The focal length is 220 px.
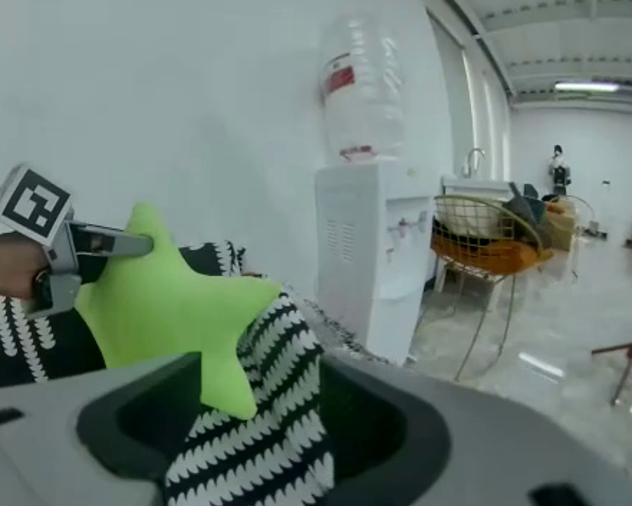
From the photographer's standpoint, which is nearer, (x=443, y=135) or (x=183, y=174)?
(x=183, y=174)

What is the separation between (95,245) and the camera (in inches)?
6.43

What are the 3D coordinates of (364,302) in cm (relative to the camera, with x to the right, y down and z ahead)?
(15.4, 15.4, 69.4)

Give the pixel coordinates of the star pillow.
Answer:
(175, 304)

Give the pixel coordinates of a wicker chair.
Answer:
[486, 230]

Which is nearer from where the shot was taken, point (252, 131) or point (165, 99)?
point (165, 99)

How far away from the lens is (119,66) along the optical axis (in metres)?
0.31

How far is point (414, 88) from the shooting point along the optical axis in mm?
1089

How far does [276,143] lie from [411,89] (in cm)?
97.9

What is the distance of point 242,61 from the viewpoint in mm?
516

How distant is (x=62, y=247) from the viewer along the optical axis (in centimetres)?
12.3

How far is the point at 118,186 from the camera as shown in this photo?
393 millimetres

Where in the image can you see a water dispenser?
(372,245)

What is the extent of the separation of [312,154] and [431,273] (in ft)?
4.44

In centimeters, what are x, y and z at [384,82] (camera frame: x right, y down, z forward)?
(22.6, -49.2, 55.8)

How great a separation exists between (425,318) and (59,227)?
156.3 cm

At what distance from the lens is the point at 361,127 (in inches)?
24.28

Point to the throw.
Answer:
[240, 490]

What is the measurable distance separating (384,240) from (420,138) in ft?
3.05

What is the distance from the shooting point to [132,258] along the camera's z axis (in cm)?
21.2

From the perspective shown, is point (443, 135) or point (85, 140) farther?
point (443, 135)
